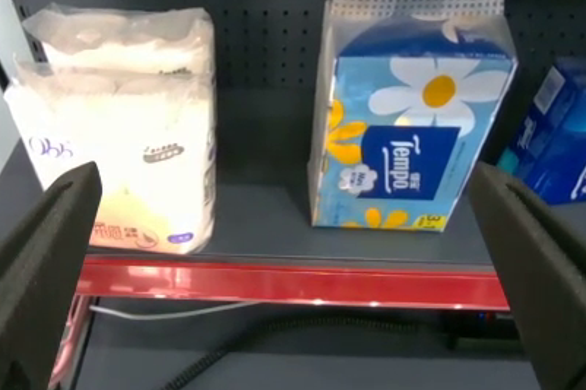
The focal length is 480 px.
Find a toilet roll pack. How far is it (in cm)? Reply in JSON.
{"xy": [111, 107], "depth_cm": 38.7}
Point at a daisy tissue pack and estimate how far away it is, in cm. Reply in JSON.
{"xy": [417, 57], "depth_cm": 35.1}
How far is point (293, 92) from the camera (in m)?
0.65
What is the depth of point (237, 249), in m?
0.48
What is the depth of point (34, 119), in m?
0.39
